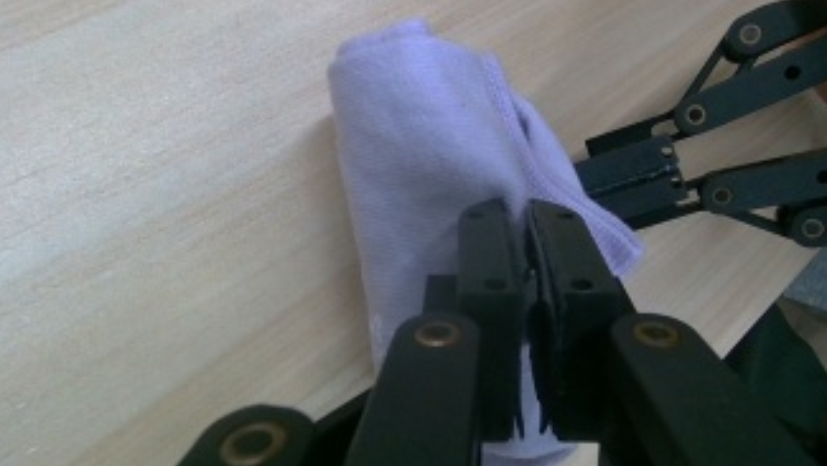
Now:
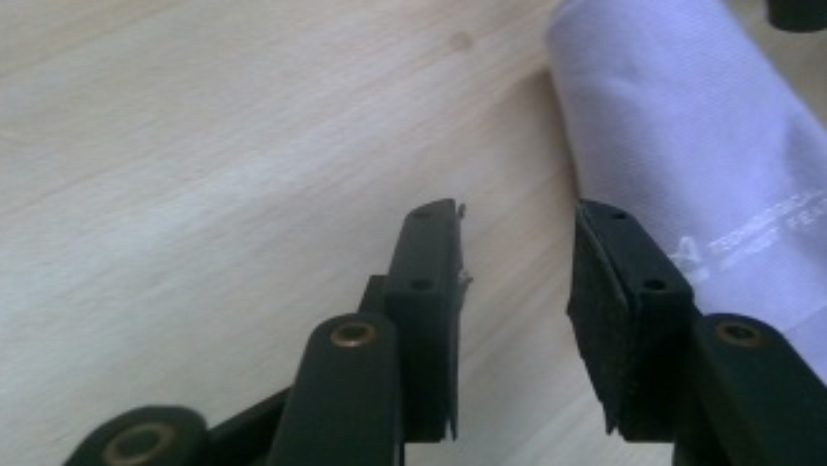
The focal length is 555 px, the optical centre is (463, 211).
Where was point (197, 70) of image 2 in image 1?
[138, 72]
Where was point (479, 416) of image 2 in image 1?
hidden
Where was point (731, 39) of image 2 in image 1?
moved
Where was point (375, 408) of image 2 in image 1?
on the gripper
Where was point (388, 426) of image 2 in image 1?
on the gripper
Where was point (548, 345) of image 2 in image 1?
hidden
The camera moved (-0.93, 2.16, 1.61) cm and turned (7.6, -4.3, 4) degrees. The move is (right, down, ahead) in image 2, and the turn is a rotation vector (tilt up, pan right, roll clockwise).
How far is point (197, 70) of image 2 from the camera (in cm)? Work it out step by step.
In image 1: (138, 72)
Lens distortion: small
With the camera's turn undone = (138, 72) rotated by (-7.6, 4.3, -4) degrees = (192, 172)
Parallax in y = 172 - 70 = 102 px
Pixels from centre = 172 - 211 = -39 px
Depth = (focal length × move down - pixels from centre × move ahead) / parallax = (555 × 2.16 - (-39) × 1.61) / 102 = (1198.8 - (-62.79)) / 102 = 1261.59 / 102 = 12.4 cm
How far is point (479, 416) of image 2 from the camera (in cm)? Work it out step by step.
In image 1: hidden, so can't triangulate
Depth by eye ≈ 13.2 cm
